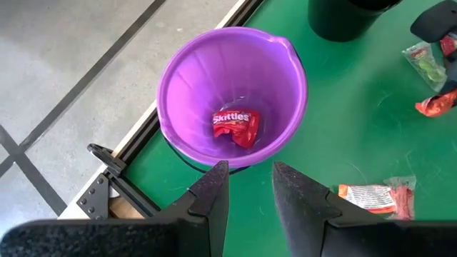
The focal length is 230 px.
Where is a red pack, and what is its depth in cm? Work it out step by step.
Position in the image: (237, 122)
Edge pixels: (213, 129), (258, 129)
Span in pixels = 258 - 213 = 45 px
Real span ≈ 6.8 cm
Distance = focal length × real span / span in pixels = 230 × 6.8 / 45 = 34.8 cm
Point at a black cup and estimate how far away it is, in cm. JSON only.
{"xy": [341, 18], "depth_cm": 33.5}
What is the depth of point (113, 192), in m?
0.368
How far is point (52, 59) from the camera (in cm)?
158.7
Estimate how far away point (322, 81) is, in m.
0.385
